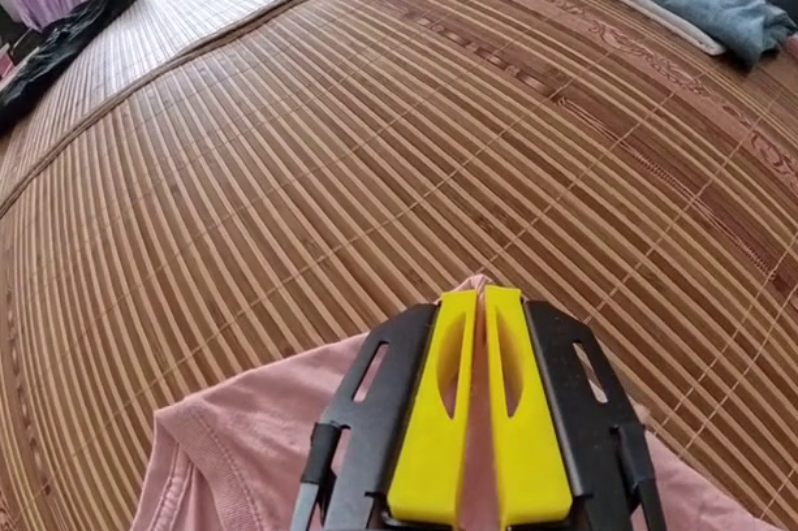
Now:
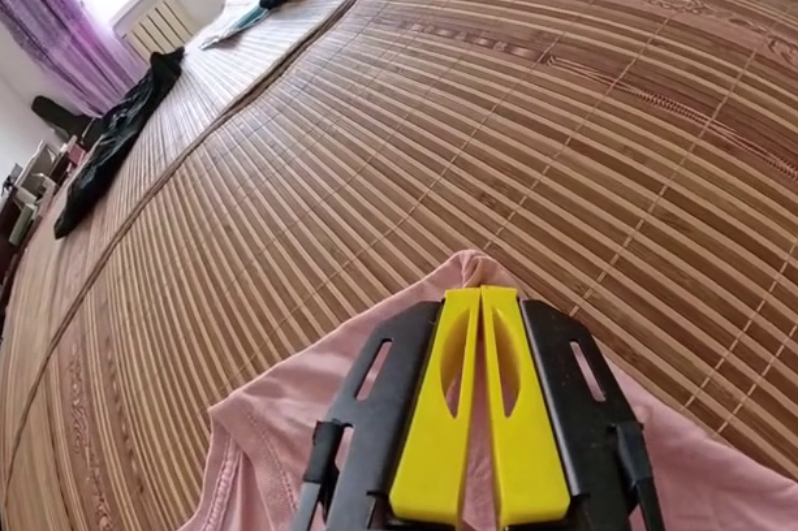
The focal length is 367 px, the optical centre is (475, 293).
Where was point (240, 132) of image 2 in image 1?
[201, 79]
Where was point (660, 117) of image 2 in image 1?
[651, 183]
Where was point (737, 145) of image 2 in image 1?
[712, 223]
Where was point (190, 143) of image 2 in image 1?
[138, 79]
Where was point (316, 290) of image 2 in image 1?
[283, 284]
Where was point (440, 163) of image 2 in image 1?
[439, 174]
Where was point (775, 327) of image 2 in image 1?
[722, 381]
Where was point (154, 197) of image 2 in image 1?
[85, 132]
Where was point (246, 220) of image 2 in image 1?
[199, 184]
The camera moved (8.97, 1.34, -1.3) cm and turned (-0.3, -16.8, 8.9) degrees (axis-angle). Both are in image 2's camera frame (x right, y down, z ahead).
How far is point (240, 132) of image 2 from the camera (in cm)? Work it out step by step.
Same point in image 1: (201, 79)
Lens distortion: too large to triangulate
Depth by eye ≈ 56.1 cm
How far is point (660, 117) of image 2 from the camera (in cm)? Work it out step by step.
Same point in image 1: (651, 183)
Lens distortion: too large to triangulate
Depth by eye ≈ 31.5 cm
